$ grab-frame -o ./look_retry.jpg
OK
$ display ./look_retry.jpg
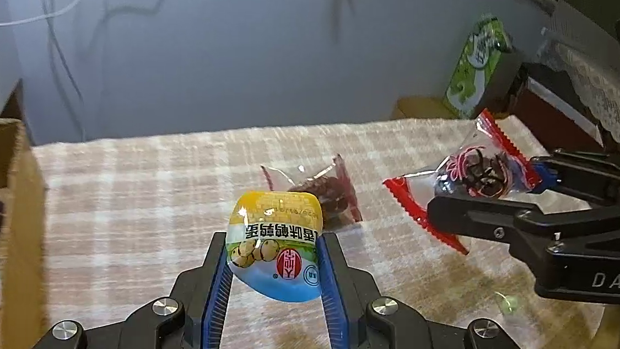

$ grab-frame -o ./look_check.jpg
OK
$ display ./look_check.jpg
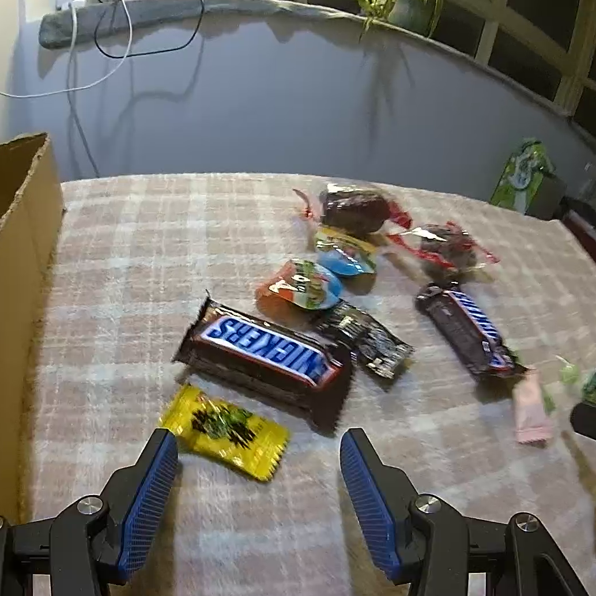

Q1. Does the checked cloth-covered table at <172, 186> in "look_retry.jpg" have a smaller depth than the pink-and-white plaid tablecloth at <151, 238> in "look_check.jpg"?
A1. No.

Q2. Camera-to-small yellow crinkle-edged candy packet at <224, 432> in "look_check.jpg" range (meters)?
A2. 0.132

